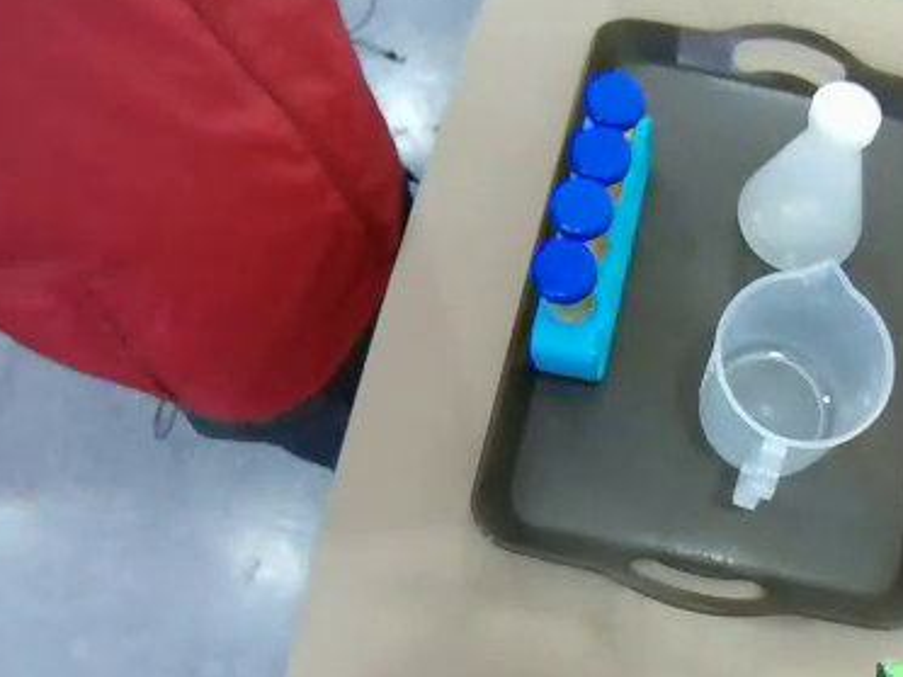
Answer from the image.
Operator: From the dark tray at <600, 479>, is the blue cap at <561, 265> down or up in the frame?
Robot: Up
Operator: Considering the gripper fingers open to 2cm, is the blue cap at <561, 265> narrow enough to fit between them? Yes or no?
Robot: No
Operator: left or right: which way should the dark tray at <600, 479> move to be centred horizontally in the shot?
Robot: Left
